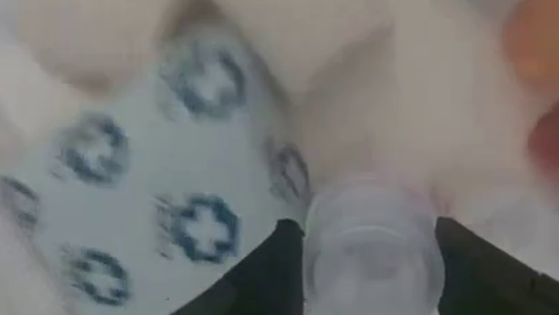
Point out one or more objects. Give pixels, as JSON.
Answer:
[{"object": "pale clear tube", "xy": [371, 257]}]

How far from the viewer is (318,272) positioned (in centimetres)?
9.1

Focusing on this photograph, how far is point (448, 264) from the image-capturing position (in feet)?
0.274

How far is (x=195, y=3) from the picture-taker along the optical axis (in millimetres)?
159

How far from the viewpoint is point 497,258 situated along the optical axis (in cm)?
7.7

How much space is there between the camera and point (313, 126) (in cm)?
19.0

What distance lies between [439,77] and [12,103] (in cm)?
18.1

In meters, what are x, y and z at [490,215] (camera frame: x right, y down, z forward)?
(0.090, 0.025, 0.180)

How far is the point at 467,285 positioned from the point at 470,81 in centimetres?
12.9

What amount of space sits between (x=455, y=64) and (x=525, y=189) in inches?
2.42

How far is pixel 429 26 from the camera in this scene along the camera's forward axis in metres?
0.177

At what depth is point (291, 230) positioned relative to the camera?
3.96 inches

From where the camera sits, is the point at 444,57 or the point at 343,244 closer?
the point at 343,244

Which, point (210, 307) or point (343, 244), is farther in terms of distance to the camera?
point (343, 244)

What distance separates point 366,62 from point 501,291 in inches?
5.18

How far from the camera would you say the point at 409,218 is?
0.092 metres

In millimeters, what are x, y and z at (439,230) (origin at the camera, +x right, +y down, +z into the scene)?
(36, 16, 95)

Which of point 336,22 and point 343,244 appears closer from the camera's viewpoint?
point 343,244
